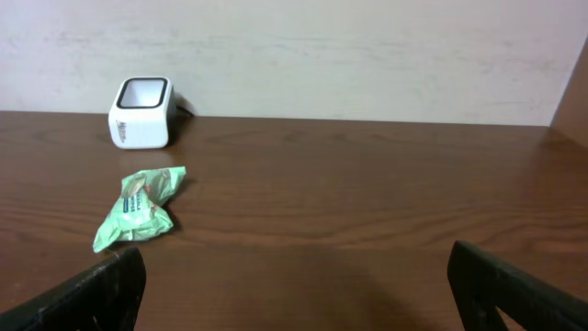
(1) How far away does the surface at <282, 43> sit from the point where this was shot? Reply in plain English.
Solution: From where the picture was taken, the surface at <282, 43> is about 21.2 in away.
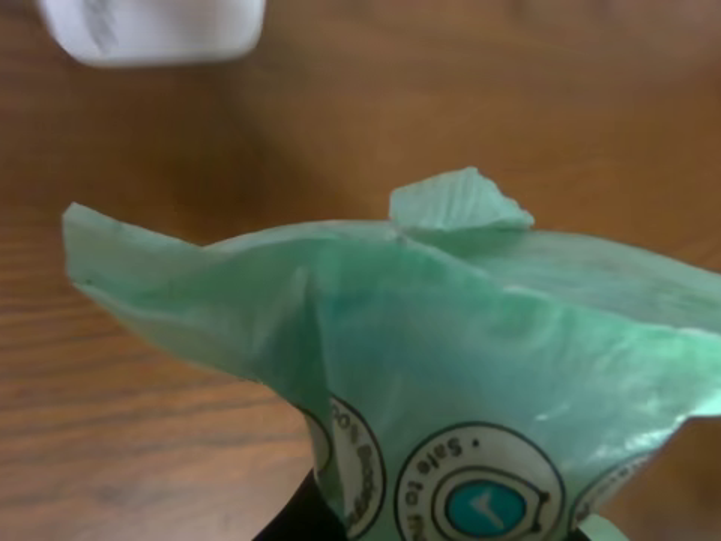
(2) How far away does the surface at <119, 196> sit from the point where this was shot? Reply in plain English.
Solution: From where the picture was taken, the surface at <119, 196> is about 9.5 in away.
